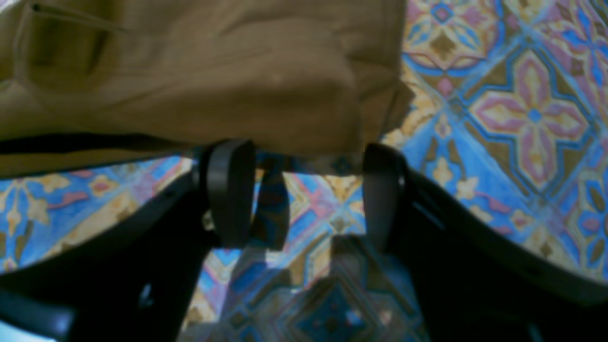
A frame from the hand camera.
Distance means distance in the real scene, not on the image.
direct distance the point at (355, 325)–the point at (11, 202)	8 inches
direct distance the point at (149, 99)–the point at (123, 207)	3 inches
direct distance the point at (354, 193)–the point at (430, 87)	4 inches
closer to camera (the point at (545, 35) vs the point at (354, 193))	the point at (354, 193)
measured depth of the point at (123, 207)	6 inches
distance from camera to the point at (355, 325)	6 inches
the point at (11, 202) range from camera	6 inches
